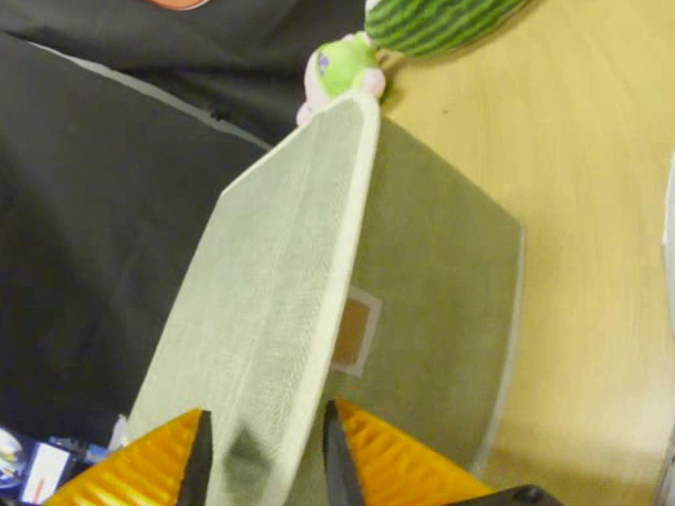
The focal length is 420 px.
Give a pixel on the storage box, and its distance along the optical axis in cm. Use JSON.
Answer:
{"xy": [443, 312], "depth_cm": 21.3}

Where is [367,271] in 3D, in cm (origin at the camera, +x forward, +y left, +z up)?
(18.0, -1.3, -0.9)

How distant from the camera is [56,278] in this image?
80.7 cm

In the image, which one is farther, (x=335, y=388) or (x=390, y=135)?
(x=390, y=135)

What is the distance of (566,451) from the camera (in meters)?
0.184

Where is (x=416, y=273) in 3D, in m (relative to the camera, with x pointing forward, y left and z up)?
(0.203, -0.039, -0.012)

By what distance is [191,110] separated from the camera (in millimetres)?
966

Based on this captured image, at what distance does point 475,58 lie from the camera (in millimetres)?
445

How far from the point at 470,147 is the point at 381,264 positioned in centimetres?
27.5

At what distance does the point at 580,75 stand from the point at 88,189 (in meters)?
0.978

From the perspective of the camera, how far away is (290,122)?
0.978 metres

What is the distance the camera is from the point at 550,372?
0.740 ft

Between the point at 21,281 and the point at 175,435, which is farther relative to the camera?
the point at 21,281

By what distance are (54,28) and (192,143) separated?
0.518m

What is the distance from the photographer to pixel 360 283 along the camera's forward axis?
0.176 metres

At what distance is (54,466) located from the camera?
2.087ft

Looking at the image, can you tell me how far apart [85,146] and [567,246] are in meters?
0.990

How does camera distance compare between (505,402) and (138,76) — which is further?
(138,76)

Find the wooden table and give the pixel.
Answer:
[624, 68]
